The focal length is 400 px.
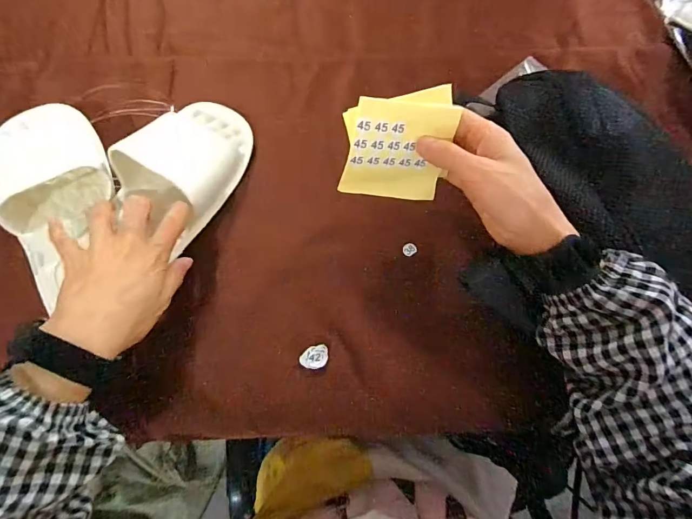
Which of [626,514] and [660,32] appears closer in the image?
[626,514]

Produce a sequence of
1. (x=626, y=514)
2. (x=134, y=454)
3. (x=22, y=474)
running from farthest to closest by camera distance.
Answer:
1. (x=134, y=454)
2. (x=626, y=514)
3. (x=22, y=474)

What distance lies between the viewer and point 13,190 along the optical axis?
1.214ft

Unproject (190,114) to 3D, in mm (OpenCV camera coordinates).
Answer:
(-171, -159, 442)

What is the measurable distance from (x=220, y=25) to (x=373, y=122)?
0.31m

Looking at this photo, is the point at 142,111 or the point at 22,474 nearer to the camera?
the point at 22,474

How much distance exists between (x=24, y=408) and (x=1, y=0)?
52.1cm

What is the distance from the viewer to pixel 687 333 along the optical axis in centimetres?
27.3

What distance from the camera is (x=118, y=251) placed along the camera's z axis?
32.5 centimetres

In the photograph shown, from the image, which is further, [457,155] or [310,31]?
[310,31]

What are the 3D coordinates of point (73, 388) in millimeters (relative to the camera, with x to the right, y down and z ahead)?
(-184, 87, 271)

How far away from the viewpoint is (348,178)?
34.2 centimetres

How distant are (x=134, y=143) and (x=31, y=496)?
0.924 ft

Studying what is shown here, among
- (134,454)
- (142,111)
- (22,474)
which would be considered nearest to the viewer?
(22,474)

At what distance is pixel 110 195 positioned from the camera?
0.40 metres

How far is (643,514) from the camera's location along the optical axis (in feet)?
0.96

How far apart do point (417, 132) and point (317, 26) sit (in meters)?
0.25

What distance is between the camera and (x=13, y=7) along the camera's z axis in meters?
0.48

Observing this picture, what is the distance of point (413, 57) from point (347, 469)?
476 millimetres

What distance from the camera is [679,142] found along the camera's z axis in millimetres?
428

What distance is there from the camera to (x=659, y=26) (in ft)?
1.52

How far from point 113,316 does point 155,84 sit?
295 millimetres

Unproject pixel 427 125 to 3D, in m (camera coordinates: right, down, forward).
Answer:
(0.065, -0.106, 0.317)
